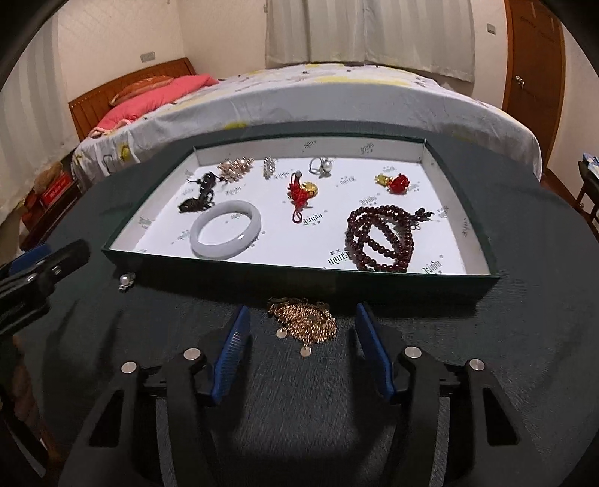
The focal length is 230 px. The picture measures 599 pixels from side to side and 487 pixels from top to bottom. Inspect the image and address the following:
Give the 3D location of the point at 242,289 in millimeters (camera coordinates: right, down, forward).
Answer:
(-41, 26, 152)

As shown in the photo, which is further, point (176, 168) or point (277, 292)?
point (176, 168)

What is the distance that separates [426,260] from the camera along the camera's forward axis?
15.9cm

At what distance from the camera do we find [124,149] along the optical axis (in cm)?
64.6

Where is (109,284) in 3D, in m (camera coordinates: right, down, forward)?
(-0.202, 0.034, 0.175)

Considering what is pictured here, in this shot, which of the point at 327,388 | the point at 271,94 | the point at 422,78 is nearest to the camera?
the point at 327,388

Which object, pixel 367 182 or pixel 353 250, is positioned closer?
pixel 353 250

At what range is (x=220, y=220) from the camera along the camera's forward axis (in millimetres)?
215

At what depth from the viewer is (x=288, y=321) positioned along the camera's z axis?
0.453 ft

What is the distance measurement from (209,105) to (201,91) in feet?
2.398

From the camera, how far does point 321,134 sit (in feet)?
0.864

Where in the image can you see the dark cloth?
(524, 337)

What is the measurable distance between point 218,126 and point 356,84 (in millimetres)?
380

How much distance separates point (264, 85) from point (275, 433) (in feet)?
2.467

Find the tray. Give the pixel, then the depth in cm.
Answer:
[299,271], 12.5 cm

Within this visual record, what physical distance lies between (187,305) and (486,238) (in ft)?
0.741

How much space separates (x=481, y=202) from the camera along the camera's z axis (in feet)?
0.667

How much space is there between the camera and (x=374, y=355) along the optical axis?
0.273ft

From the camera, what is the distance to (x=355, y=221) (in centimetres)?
18.7
